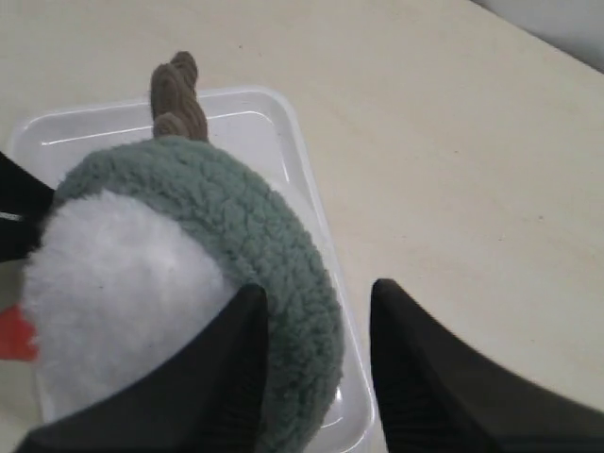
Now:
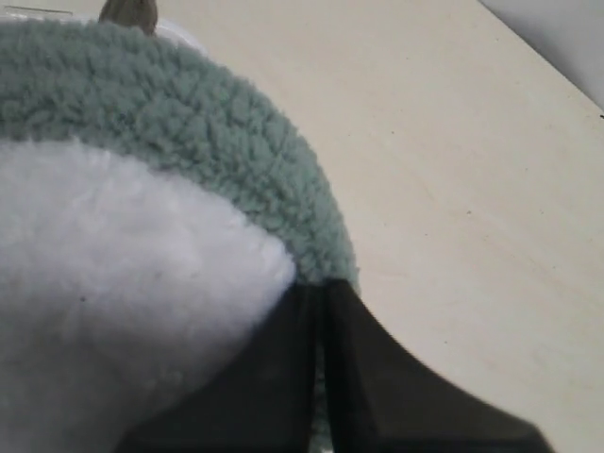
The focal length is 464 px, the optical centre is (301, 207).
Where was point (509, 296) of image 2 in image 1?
[592, 295]
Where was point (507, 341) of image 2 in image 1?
[596, 338]
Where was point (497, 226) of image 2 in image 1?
[571, 228]
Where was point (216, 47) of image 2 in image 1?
[298, 100]
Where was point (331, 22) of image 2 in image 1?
[391, 67]
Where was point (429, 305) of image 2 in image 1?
[510, 305]
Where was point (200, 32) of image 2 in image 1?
[285, 91]
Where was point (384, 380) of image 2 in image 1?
on the gripper
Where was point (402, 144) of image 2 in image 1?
[466, 162]
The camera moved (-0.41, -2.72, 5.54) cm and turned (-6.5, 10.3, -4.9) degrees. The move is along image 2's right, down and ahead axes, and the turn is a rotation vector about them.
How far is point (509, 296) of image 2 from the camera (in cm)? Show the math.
Match in image 1: (592, 295)
Lens distortion: small
Corrected for the turn = (592, 295) rotated by (6.5, -10.3, 4.9) degrees = (478, 255)
Shift in y = 255 - 296 = -41 px
Pixels from centre = 255 - 207 = 48 px
Depth = (focal length * move down - pixels from centre * move ahead) / shift = (464 * (-2.72) - 48 * 5.54) / (-41) = (-1262.08 - 265.92) / (-41) = -1528 / (-41) = 37.3 cm
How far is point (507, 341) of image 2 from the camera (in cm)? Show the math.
Match in image 1: (596, 338)
Lens distortion: small
Corrected for the turn = (596, 338) rotated by (6.5, -10.3, 4.9) degrees = (476, 292)
Shift in y = 292 - 341 = -49 px
Pixels from centre = 292 - 207 = 85 px
Depth = (focal length * move down - pixels from centre * move ahead) / shift = (464 * (-2.72) - 85 * 5.54) / (-49) = (-1262.08 - 470.9) / (-49) = -1732.98 / (-49) = 35.4 cm
